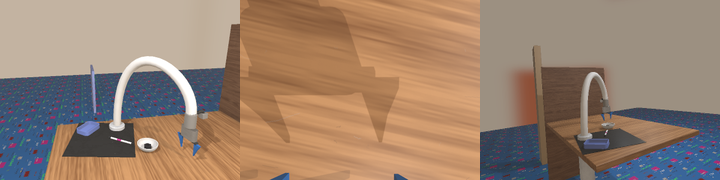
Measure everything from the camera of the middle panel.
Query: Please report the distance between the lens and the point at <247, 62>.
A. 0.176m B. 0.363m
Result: A. 0.176m
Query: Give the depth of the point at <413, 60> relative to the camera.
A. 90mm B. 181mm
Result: B. 181mm
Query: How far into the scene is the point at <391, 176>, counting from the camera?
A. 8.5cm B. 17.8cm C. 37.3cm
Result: B. 17.8cm
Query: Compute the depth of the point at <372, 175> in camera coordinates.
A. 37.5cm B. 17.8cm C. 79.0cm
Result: B. 17.8cm
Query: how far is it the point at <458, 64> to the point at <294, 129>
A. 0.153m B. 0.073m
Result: A. 0.153m
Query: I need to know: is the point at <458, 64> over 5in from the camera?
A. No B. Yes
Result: B. Yes
